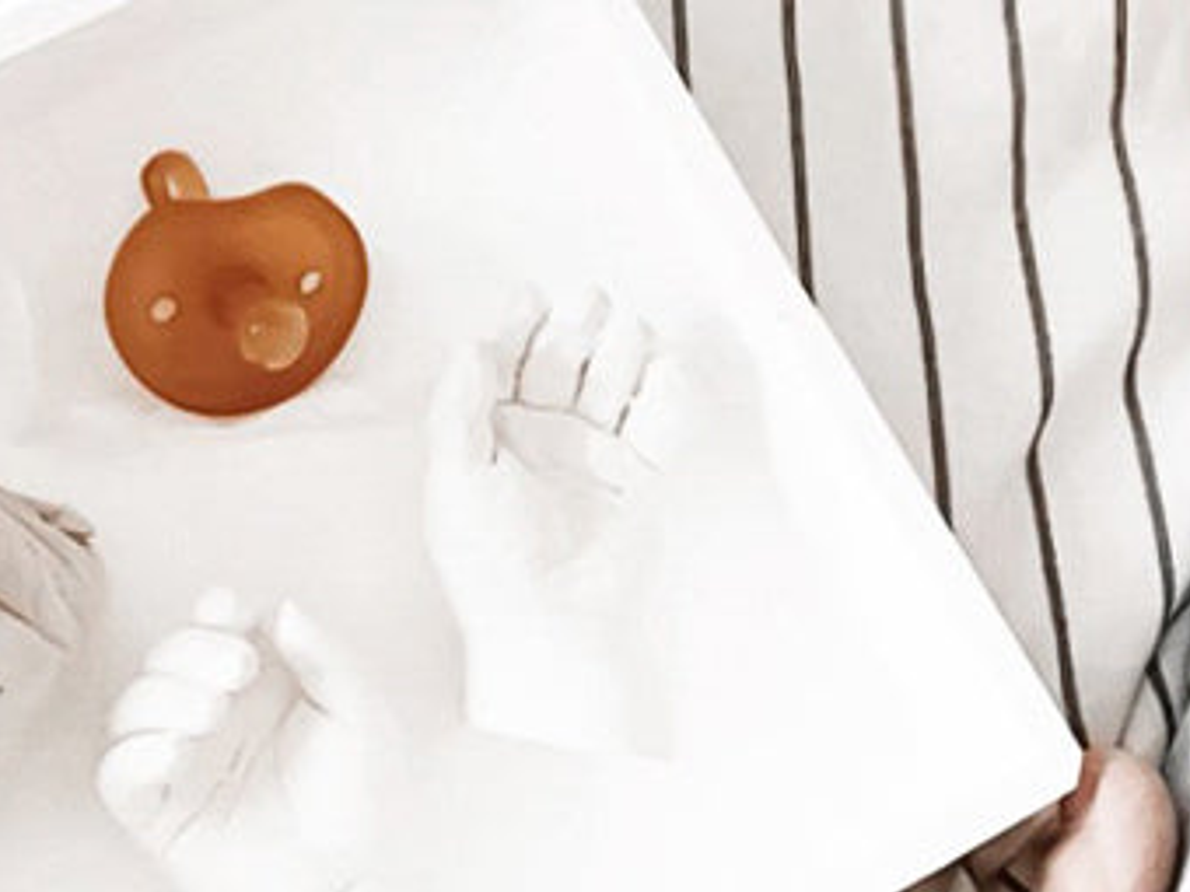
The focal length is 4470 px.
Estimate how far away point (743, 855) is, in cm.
75.9
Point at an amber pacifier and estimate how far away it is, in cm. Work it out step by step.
Position in the image: (232, 292)
Endpoints: (106, 302), (369, 281)
Size in the image = √((369 - 106)² + (302 - 281)²) = 264 px
Real size ≈ 4.5 cm
Depth = focal length × real size / size in the image = 4470 × 4.5 / 264 = 76.2 cm
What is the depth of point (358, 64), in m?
0.80
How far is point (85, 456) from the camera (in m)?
0.77
